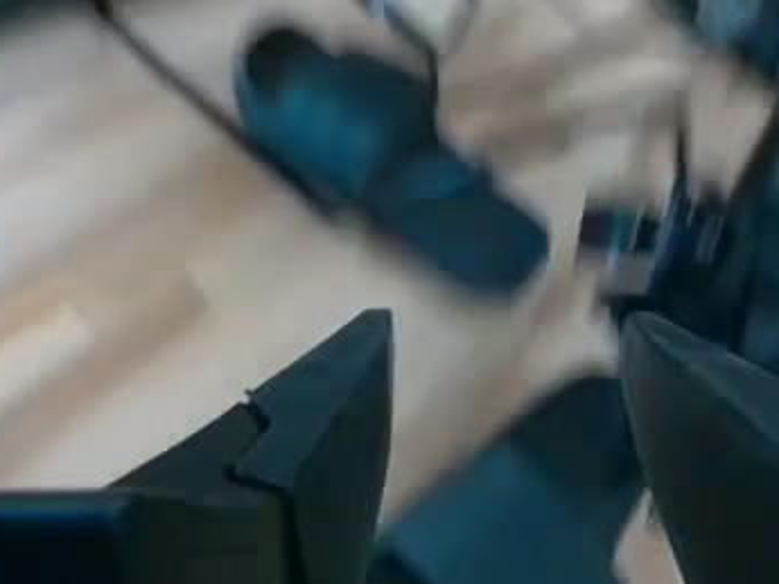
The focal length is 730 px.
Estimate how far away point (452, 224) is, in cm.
44.5
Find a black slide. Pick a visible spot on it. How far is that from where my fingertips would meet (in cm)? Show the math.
Where the fingertips would meet: at (512, 342), depth ≈ 11.0 cm
Black slide: at (335, 109), depth ≈ 42.8 cm
Forward = object depth - fingertip depth = 42.8 - 11.0 = 31.8 cm
Right of the fingertips ≈ -7.4 cm
Down from the fingertips ≈ -8.0 cm
Straight-line distance = √(forward² + right² + down²) = √(31.8² + (-7.4)² + (-8.0)²) = 33.6 cm
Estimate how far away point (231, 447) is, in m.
0.06
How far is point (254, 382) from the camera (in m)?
0.37
